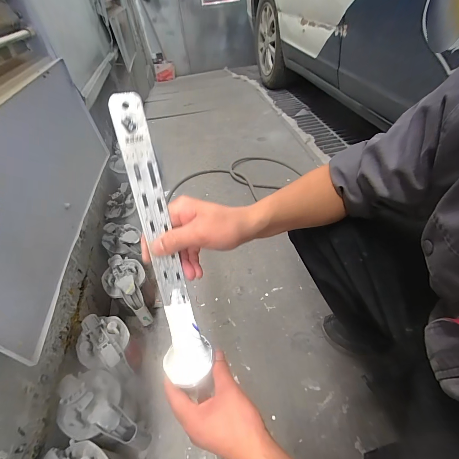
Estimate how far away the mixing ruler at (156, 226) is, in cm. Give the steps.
Endpoints: (123, 92), (186, 339)
True span ≈ 29.1 cm
Apparent span = √((186 − 123)² + (339 − 92)²) = 255 px
Focal length ≈ 270 px
Distance from the camera = focal length × true span ÷ apparent span = 270 × 29.1 ÷ 255 = 30.8 cm
